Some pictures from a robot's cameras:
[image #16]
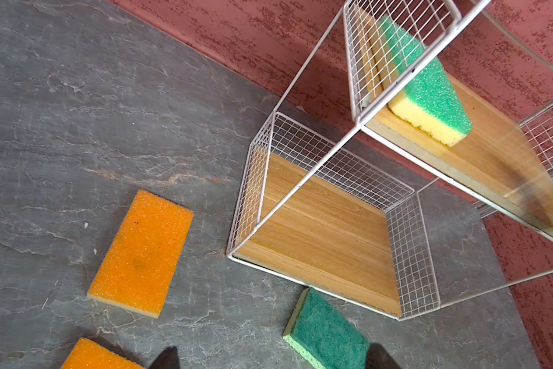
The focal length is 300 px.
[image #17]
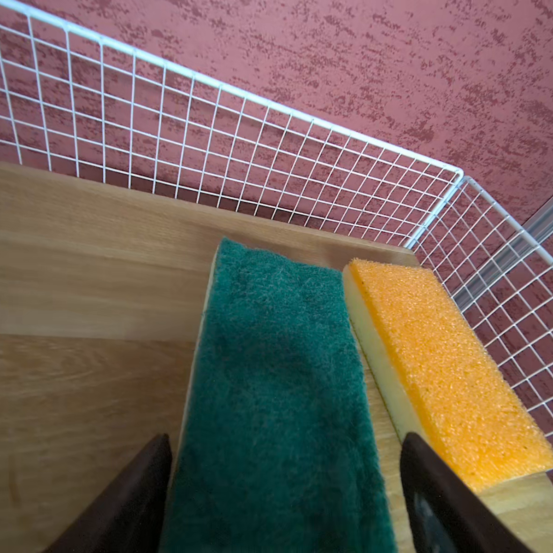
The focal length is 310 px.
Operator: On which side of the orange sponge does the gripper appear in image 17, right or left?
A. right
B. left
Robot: B
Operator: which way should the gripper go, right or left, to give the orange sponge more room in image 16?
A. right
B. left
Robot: A
